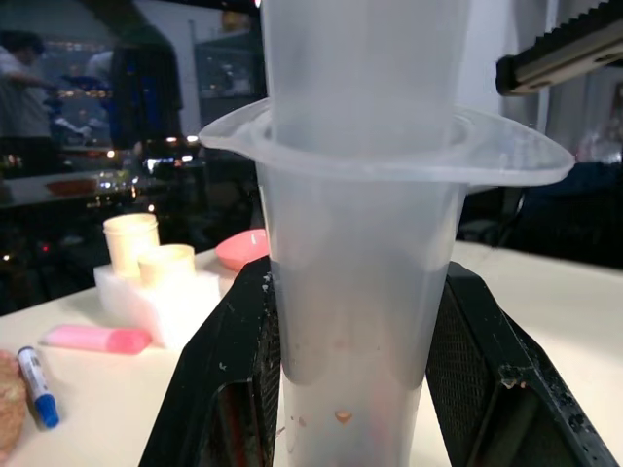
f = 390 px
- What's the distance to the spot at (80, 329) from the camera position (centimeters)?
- 44.1 centimeters.
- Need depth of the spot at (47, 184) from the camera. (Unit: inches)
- 35.3 inches.
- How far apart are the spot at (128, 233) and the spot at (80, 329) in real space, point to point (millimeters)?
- 122 millimeters.
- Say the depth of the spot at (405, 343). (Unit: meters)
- 0.074 meters.
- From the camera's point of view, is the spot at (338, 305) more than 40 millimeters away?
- Yep.
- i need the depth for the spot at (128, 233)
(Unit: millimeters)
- 451 millimeters.
